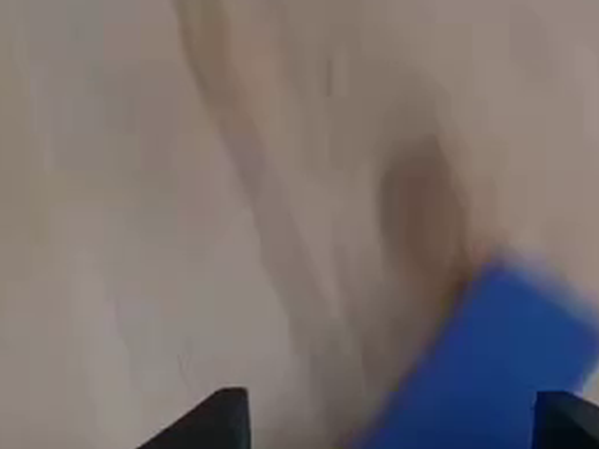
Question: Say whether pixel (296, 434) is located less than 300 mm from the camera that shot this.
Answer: yes

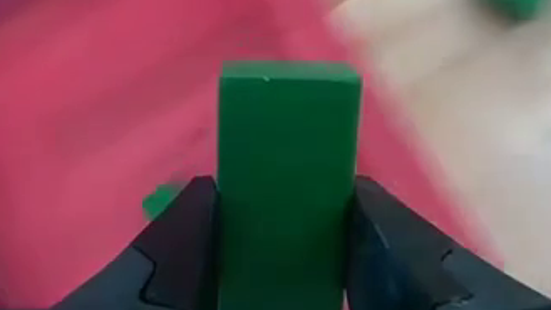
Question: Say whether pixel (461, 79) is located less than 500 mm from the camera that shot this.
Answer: yes

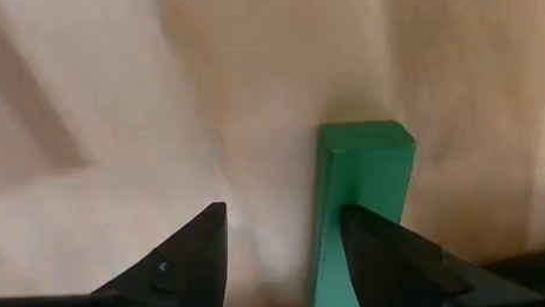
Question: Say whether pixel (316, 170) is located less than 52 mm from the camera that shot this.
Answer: no

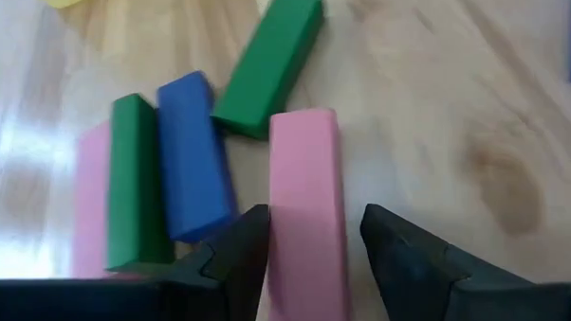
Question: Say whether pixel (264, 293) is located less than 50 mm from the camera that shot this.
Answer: no

